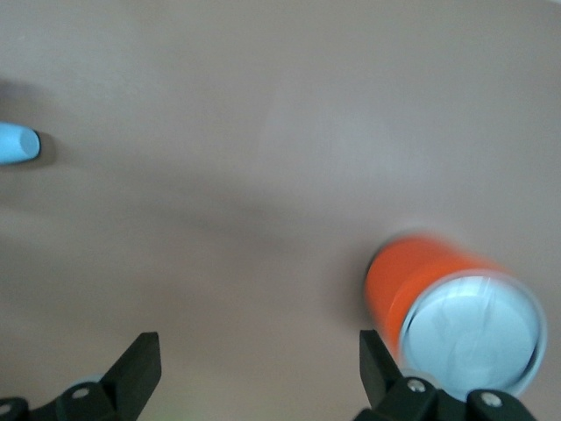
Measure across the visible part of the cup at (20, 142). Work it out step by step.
True span ≈ 6.3 cm
Endpoints: (20, 125), (20, 162)
Span in the image = 162 - 125 = 37 px
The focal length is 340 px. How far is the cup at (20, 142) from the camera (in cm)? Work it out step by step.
Depth = focal length · true span / span in the image = 340 · 6.3 / 37 = 57.9 cm
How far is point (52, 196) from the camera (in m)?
0.64
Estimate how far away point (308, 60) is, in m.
0.56
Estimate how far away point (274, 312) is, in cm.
62.8
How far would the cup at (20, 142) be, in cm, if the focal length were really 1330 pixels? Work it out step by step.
Depth = focal length · true span / span in the image = 1330 · 6.3 / 37 = 226.5 cm
